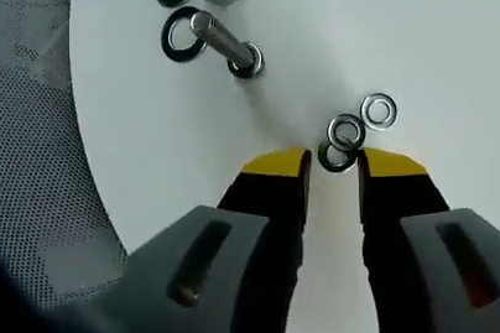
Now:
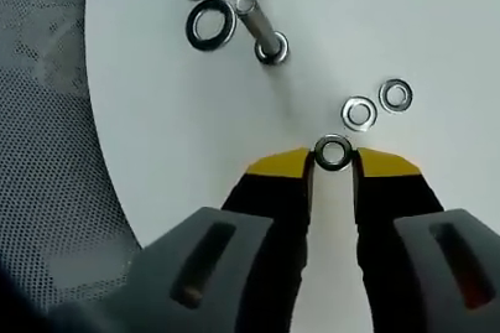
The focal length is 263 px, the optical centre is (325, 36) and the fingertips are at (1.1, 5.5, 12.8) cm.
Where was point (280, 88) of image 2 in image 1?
[254, 101]
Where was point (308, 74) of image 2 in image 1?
[286, 85]
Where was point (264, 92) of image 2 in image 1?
[237, 105]
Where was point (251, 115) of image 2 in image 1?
[226, 129]
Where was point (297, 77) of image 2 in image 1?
[273, 88]
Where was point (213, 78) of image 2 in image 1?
[188, 90]
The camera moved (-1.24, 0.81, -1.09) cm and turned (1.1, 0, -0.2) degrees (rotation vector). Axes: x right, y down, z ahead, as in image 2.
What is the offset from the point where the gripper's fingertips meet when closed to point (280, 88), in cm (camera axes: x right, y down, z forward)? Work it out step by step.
Same point in image 1: (254, 101)
Lens distortion: small
Without the rotation = (254, 101) rotated by (-1.1, 0, 0.2) degrees = (253, 106)
Parallax in x = 253 − 280 = -27 px
Pixels from centre = 253 − 325 = -72 px
Depth = (focal length × move right − pixels from centre × move ahead) ÷ parallax = (263 × (-1.24) − (-72) × (-1.09)) ÷ (-27) = (-326.12 − 78.48) ÷ (-27) = -404.6 ÷ (-27) = 15.0 cm
Right of the camera = (x − centre x) × depth ÷ focal length = (280 − 325) × 15.0 ÷ 263 = -2.6 cm
Down from the camera = (y − centre y) × depth ÷ focal length = (88 − 36) × 15.0 ÷ 263 = 3.0 cm
Offset = (right, down, depth) − fingertips = (-2.6, 3.0, 15.0) − (1.1, 5.5, 12.8) = (-3.7, -2.5, 2.2) cm
Between the fingers? no
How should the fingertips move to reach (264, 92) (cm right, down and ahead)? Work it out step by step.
Same point in image 1: (237, 105)
Lens distortion: too large to triangulate
Depth by eye ≈ 14.0 cm
Right of the camera ≈ -3.4 cm
Down from the camera ≈ 3.1 cm
Offset = (right, down, depth) − fingertips = (-3.4, 3.1, 14.0) − (1.1, 5.5, 12.8) = (-4.5, -2.4, 1.2) cm
Between the fingers? no
